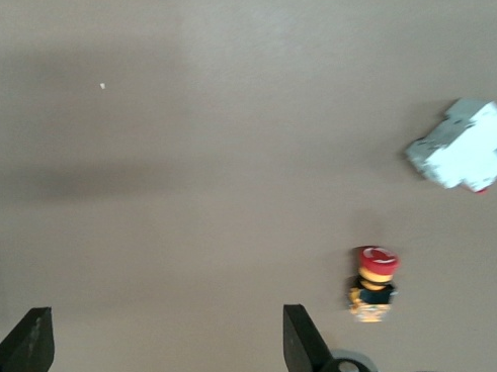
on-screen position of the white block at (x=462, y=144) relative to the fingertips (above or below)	above
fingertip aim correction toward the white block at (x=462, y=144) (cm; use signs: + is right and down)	(+26.1, -6.1)
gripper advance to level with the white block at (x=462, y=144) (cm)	20.0
